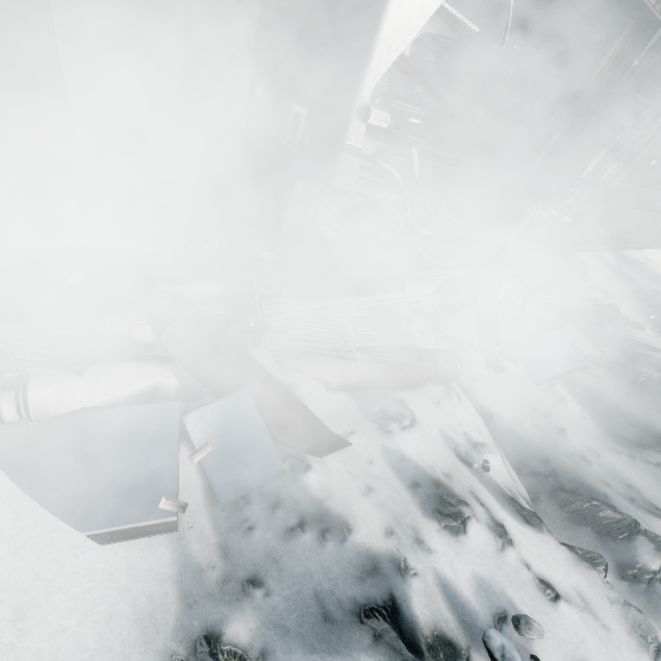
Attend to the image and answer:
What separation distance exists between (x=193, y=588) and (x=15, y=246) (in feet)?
7.47

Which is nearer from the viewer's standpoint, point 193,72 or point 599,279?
point 193,72

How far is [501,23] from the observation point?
983 centimetres

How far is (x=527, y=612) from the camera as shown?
1660mm

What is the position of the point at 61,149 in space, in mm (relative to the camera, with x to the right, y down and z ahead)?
(-1513, -1019, 1880)

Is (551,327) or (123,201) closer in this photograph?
(123,201)

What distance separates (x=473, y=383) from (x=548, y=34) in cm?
1403

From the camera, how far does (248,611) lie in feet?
4.79

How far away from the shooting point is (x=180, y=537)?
1646 millimetres

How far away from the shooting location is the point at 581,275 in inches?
228

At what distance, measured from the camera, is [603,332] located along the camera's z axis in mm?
4541

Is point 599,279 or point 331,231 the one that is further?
point 599,279

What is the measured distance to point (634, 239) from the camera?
26.8ft

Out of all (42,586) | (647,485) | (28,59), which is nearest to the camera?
(42,586)

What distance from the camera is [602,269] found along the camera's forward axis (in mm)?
6861

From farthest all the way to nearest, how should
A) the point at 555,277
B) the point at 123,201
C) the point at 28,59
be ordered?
the point at 555,277
the point at 123,201
the point at 28,59

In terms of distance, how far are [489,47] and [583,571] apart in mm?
13502

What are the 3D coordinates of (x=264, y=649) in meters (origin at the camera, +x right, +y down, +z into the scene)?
(-0.27, 1.32, 1.37)

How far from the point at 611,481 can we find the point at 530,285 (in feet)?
8.04

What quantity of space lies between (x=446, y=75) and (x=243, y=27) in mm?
12679

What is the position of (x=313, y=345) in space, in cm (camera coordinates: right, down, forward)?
(-12, 11, 242)

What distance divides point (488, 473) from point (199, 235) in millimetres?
2948

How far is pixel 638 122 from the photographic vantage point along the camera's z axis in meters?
3.44
